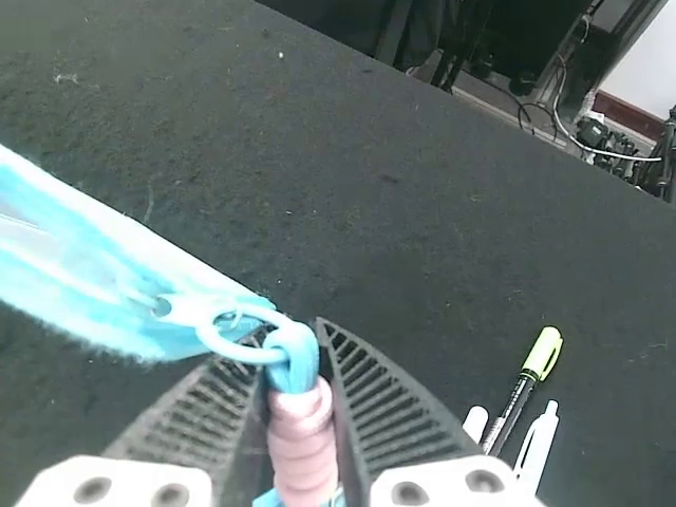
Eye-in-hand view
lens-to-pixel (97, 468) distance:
7.6 cm
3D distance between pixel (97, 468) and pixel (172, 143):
33.4 cm
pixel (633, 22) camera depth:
129.6 cm
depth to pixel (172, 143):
37.6 cm
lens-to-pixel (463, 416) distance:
29.8 cm
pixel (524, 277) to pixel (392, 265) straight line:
9.7 cm
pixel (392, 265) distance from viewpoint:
34.4 cm
